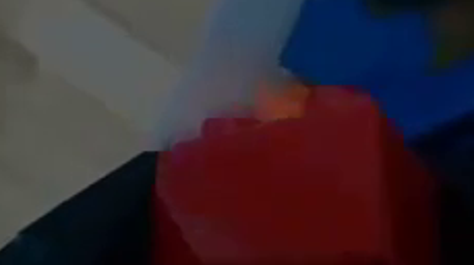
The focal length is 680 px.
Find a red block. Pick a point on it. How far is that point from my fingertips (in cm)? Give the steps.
Where the fingertips would meet: at (311, 179), depth ≈ 10.9 cm
Red block: at (297, 201), depth ≈ 8.4 cm
Forward = object depth - fingertip depth = 8.4 - 10.9 = -2.5 cm
Right of the fingertips ≈ -0.4 cm
Down from the fingertips ≈ -0.1 cm
Distance = sqrt(forward^2 + right^2 + down^2) = sqrt((-2.5)^2 + (-0.4)^2 + (-0.1)^2) = 2.5 cm
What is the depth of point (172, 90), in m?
0.200
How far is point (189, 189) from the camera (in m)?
0.088
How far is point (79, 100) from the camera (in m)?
0.206
